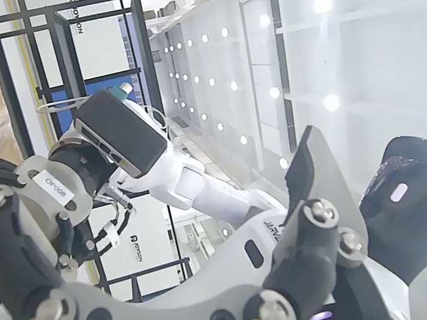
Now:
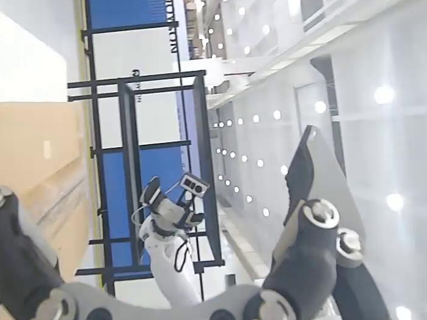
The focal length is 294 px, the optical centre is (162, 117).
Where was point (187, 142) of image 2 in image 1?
[137, 70]
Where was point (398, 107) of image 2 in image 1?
[336, 14]
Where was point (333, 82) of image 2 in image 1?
out of view
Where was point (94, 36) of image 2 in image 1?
out of view
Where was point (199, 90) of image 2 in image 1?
[137, 11]
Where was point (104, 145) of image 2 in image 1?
[51, 83]
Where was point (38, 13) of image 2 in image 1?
out of view
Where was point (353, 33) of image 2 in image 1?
out of view
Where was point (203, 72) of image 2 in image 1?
out of view
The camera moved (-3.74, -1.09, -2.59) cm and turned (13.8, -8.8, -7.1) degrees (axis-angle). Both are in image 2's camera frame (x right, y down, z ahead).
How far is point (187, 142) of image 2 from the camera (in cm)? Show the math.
Match in image 1: (137, 70)
Lens distortion: small
Without the rotation = (137, 70) rotated by (-13.8, 8.8, 7.1) degrees = (184, 141)
Parallax in x = 184 - 187 = -3 px, too small to triangulate
Depth by eye ≈ 332.9 cm
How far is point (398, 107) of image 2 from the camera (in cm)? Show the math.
Match in image 1: (336, 14)
Lens distortion: too large to triangulate
Depth by eye ≈ 398.3 cm
